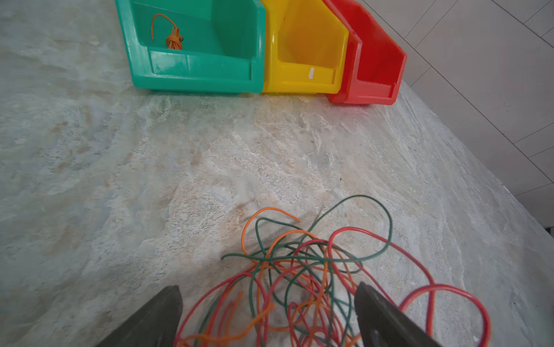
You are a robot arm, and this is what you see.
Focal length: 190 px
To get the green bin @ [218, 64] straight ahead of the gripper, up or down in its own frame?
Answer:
up
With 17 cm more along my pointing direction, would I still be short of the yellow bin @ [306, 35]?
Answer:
yes
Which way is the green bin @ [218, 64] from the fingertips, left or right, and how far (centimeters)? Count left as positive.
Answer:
4.8
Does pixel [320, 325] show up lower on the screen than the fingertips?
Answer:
yes
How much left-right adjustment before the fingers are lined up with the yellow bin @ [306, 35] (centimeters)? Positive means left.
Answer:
-5.6
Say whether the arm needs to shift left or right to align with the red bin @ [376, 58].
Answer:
right
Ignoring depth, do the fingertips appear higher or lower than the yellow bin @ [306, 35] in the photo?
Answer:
lower
